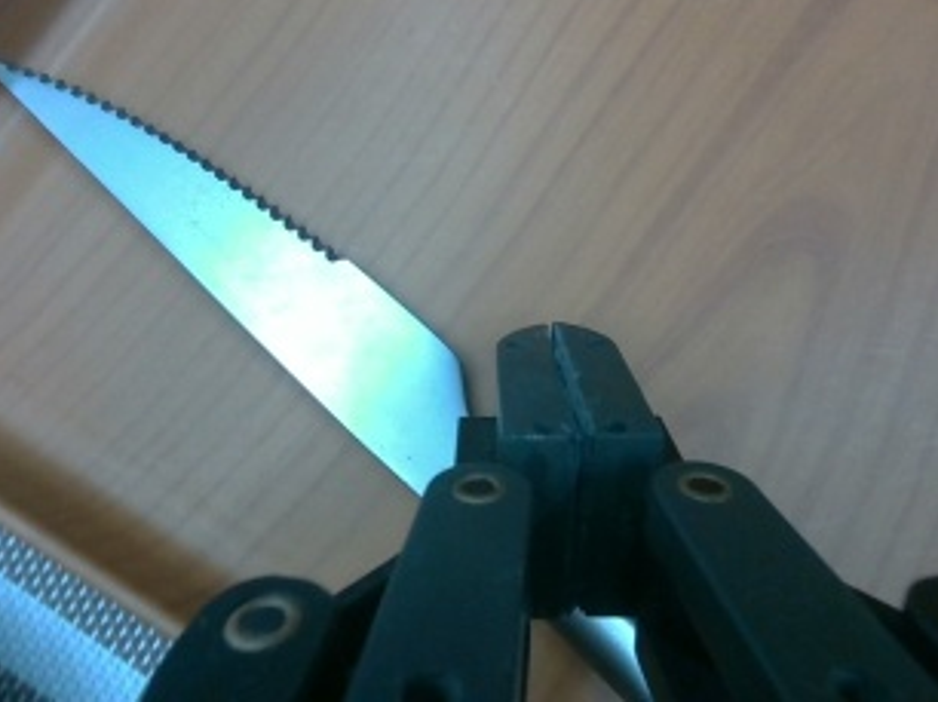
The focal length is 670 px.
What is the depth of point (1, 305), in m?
0.113
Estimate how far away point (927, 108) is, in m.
0.121
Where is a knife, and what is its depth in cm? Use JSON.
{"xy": [335, 329], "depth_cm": 11.2}
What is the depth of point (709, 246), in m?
0.116
